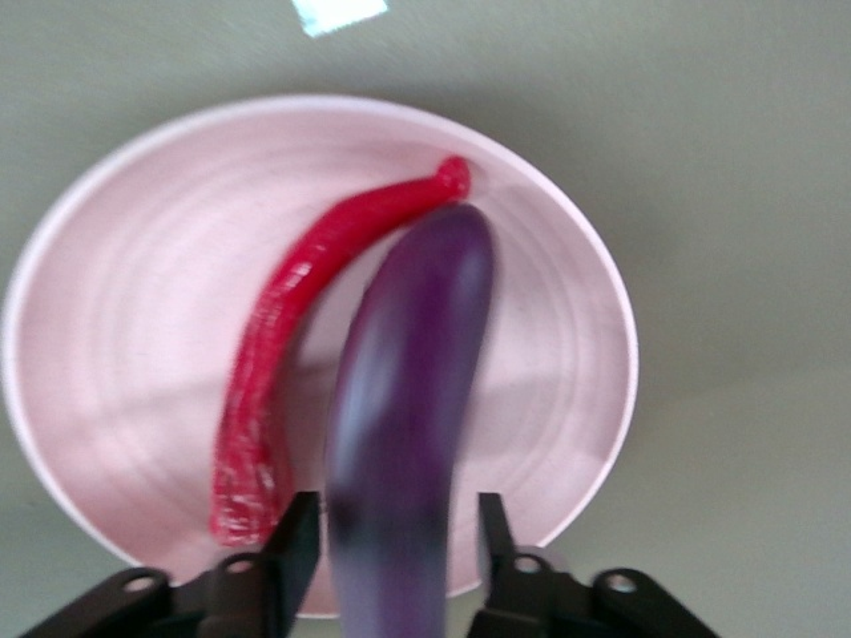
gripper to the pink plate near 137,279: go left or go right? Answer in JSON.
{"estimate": "left"}
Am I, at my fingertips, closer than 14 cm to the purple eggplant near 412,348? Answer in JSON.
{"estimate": true}
